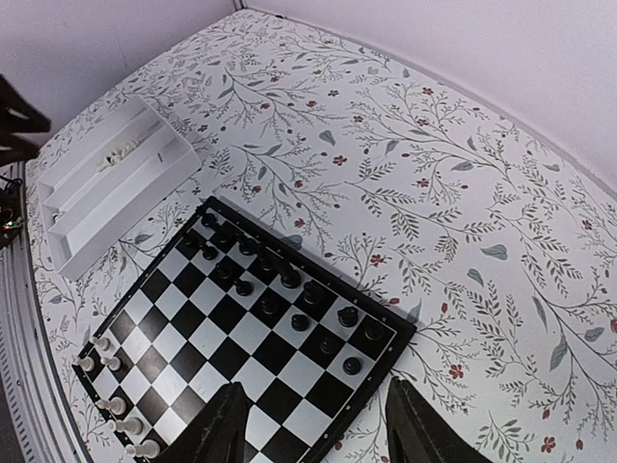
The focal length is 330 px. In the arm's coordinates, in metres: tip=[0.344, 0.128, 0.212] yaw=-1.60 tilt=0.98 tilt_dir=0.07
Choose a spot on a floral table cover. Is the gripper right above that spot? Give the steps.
Floral table cover: at (399, 182)
Going straight down, the gripper lands at: (346, 401)
Gap right in the image ≈ 0.077 m
Gap up in the image ≈ 0.234 m
Image right, in the arm's axes = (cos(yaw), sin(yaw)) = (cos(-1.60), sin(-1.60)) = (-0.029, -1.000)
Image up, in the arm's axes = (-sin(yaw), cos(yaw)) = (1.000, -0.029)
Move = gap right * image right + gap up * image up = 0.077 * (-0.029, -1.000) + 0.234 * (1.000, -0.029) = (0.232, -0.084) m
Target = tip + move = (0.344, 0.128) + (0.232, -0.084) = (0.576, 0.044) m
Length of the move = sqrt(0.232^2 + (-0.084)^2) = 0.247 m
Lined up (within 0.02 m)? 0.247 >= 0.02, so no
